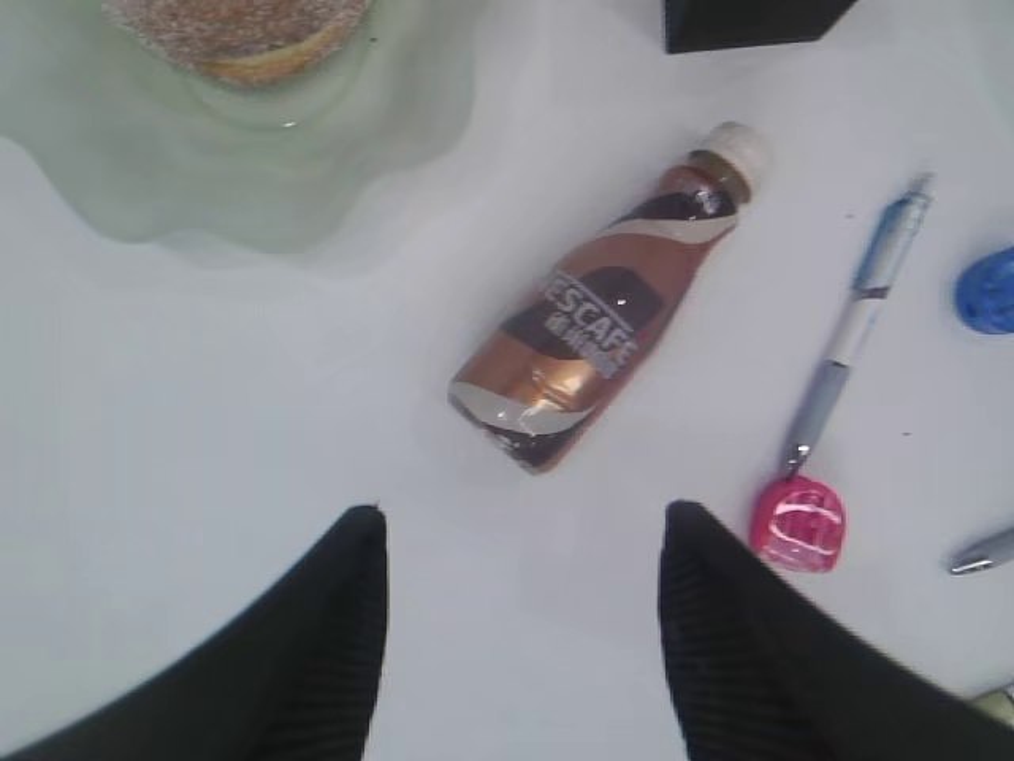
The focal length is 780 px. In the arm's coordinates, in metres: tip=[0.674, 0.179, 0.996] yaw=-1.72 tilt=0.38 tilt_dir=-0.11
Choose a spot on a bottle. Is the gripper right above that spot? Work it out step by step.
Bottle: pixel (561, 357)
Where the gripper would land: (522, 440)
Error right in the image: about 0.015 m
Error up in the image: about 0.033 m
Image right, in the arm's axes = (cos(yaw), sin(yaw)) = (cos(-1.72), sin(-1.72)) = (-0.149, -0.989)
Image up, in the arm's axes = (-sin(yaw), cos(yaw)) = (0.989, -0.149)
Move = error right * image right + error up * image up = 0.015 * (-0.149, -0.989) + 0.033 * (0.989, -0.149) = (0.030, -0.020) m
Target = tip + move = (0.674, 0.179) + (0.030, -0.020) = (0.704, 0.159) m
Distance to move = sqrt(0.030^2 + (-0.020)^2) = 0.036 m
Lined up (within 0.02 m)? 0.036 >= 0.02, so no
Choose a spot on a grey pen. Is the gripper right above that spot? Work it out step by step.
Grey pen: pixel (903, 217)
Where the gripper would land: (522, 440)
Error right in the image: about 0.170 m
Error up in the image: about 0.096 m
Image right, in the arm's axes = (cos(yaw), sin(yaw)) = (cos(-1.72), sin(-1.72)) = (-0.149, -0.989)
Image up, in the arm's axes = (-sin(yaw), cos(yaw)) = (0.989, -0.149)
Move = error right * image right + error up * image up = 0.170 * (-0.149, -0.989) + 0.096 * (0.989, -0.149) = (0.070, -0.182) m
Target = tip + move = (0.674, 0.179) + (0.070, -0.182) = (0.744, -0.003) m
Distance to move = sqrt(0.070^2 + (-0.182)^2) = 0.195 m
Lined up (within 0.02 m)? 0.195 >= 0.02, so no
